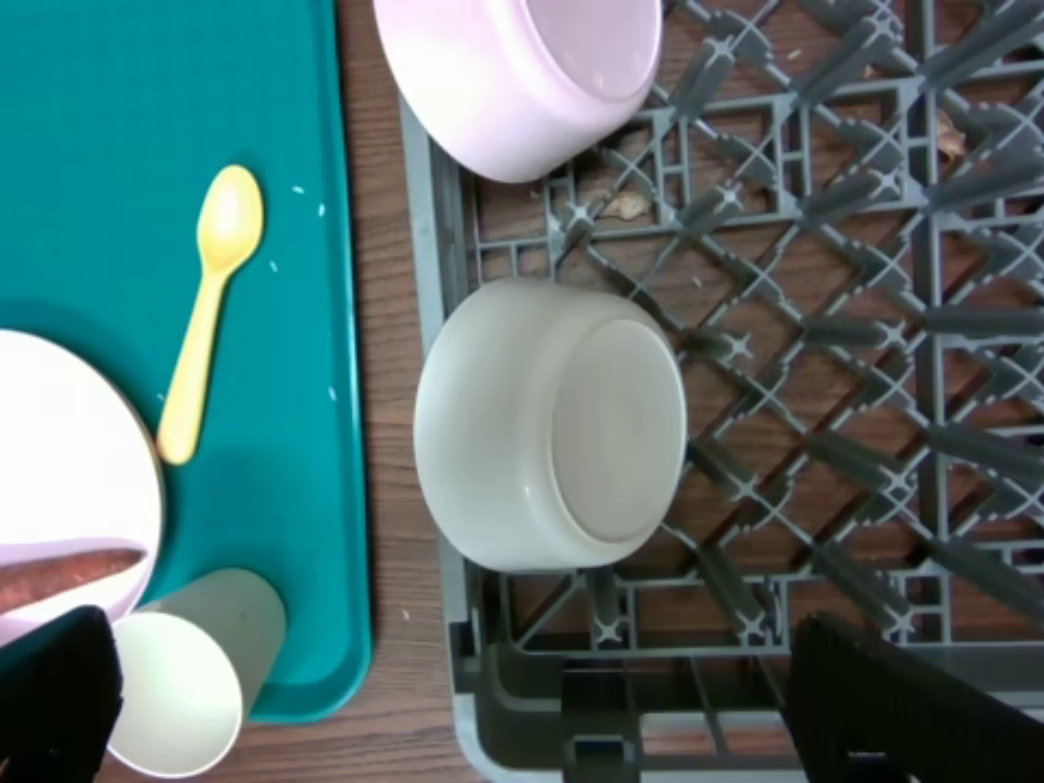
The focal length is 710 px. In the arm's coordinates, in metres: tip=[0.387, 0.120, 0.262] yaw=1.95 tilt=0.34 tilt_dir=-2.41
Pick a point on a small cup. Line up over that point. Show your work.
Small cup: pixel (551, 414)
Where the gripper would land: (503, 449)
Gap right in the picture ≈ 0.015 m
Gap up in the picture ≈ 0.011 m
Picture right, in the arm's axes = (cos(yaw), sin(yaw)) = (cos(1.95), sin(1.95)) = (-0.370, 0.929)
Picture up, in the arm's axes = (-sin(yaw), cos(yaw)) = (-0.929, -0.370)
Move = gap right * picture right + gap up * picture up = 0.015 * (-0.370, 0.929) + 0.011 * (-0.929, -0.370) = (-0.016, 0.010) m
Goal = tip + move = (0.387, 0.120) + (-0.016, 0.010) = (0.371, 0.130) m
Length of the move = sqrt((-0.016)^2 + 0.010^2) = 0.019 m
Lined up before the move (within 0.02 m)? 0.019 < 0.02, so yes
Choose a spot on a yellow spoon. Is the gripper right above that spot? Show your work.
Yellow spoon: pixel (231, 214)
Where the gripper would land: (503, 449)
Gap right in the picture ≈ -0.144 m
Gap up in the picture ≈ 0.093 m
Picture right, in the arm's axes = (cos(yaw), sin(yaw)) = (cos(1.95), sin(1.95)) = (-0.370, 0.929)
Picture up, in the arm's axes = (-sin(yaw), cos(yaw)) = (-0.929, -0.370)
Move = gap right * picture right + gap up * picture up = -0.144 * (-0.370, 0.929) + 0.093 * (-0.929, -0.370) = (-0.033, -0.168) m
Goal = tip + move = (0.387, 0.120) + (-0.033, -0.168) = (0.354, -0.048) m
Length of the move = sqrt((-0.033)^2 + (-0.168)^2) = 0.171 m
Lined up (within 0.02 m)? 0.171 >= 0.02, so no
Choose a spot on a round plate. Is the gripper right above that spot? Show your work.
Round plate: pixel (9, 477)
Where the gripper would land: (503, 449)
Gap right in the picture ≈ -0.288 m
Gap up in the picture ≈ -0.051 m
Picture right, in the arm's axes = (cos(yaw), sin(yaw)) = (cos(1.95), sin(1.95)) = (-0.370, 0.929)
Picture up, in the arm's axes = (-sin(yaw), cos(yaw)) = (-0.929, -0.370)
Move = gap right * picture right + gap up * picture up = -0.288 * (-0.370, 0.929) + (-0.051) * (-0.929, -0.370) = (0.154, -0.249) m
Goal = tip + move = (0.387, 0.120) + (0.154, -0.249) = (0.541, -0.129) m
Length of the move = sqrt(0.154^2 + (-0.249)^2) = 0.293 m
Lined up (within 0.02 m)? 0.293 >= 0.02, so no
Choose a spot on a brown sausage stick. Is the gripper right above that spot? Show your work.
Brown sausage stick: pixel (1, 588)
Where the gripper would land: (503, 449)
Gap right in the picture ≈ -0.281 m
Gap up in the picture ≈ -0.108 m
Picture right, in the arm's axes = (cos(yaw), sin(yaw)) = (cos(1.95), sin(1.95)) = (-0.370, 0.929)
Picture up, in the arm's axes = (-sin(yaw), cos(yaw)) = (-0.929, -0.370)
Move = gap right * picture right + gap up * picture up = -0.281 * (-0.370, 0.929) + (-0.108) * (-0.929, -0.370) = (0.204, -0.221) m
Goal = tip + move = (0.387, 0.120) + (0.204, -0.221) = (0.591, -0.101) m
Length of the move = sqrt(0.204^2 + (-0.221)^2) = 0.301 m
Lined up (within 0.02 m)? 0.301 >= 0.02, so no
